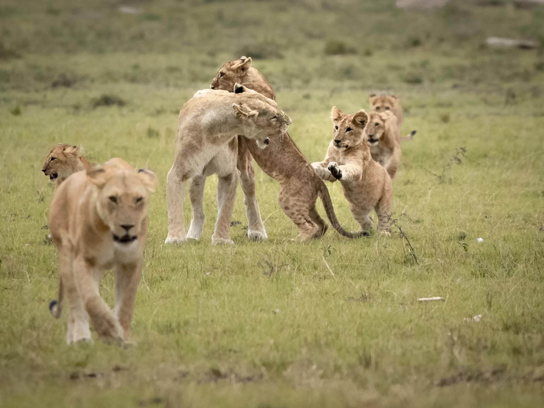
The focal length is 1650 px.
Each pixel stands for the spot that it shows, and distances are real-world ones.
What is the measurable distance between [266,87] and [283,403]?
9661 mm

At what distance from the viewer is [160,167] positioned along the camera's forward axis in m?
23.0

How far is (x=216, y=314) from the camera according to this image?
10803 mm

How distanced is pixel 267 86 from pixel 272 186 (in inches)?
205

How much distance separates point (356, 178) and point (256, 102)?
5.33 ft

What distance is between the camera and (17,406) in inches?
289

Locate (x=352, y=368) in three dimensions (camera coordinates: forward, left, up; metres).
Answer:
(8.85, -0.43, -0.88)

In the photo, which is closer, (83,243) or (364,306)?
(83,243)

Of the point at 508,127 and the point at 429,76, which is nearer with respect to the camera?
the point at 508,127

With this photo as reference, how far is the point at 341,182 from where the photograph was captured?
53.8ft

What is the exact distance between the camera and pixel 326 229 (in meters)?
16.4

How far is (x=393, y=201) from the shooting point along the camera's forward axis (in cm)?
2052

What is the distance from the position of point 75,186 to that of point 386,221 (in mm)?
7712

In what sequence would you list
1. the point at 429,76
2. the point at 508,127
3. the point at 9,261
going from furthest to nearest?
1. the point at 429,76
2. the point at 508,127
3. the point at 9,261

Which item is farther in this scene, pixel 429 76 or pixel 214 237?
pixel 429 76

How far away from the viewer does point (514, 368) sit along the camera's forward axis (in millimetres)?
8880

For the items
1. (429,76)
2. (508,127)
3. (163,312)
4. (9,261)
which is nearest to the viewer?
(163,312)

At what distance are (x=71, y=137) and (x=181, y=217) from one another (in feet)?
39.8

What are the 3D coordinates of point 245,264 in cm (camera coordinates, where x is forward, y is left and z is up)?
(1350, 22, -50)

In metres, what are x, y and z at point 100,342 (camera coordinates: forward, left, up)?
(9.21, 0.96, -0.77)

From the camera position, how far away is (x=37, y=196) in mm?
19380

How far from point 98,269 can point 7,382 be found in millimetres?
1080

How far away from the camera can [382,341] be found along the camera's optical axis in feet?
32.1
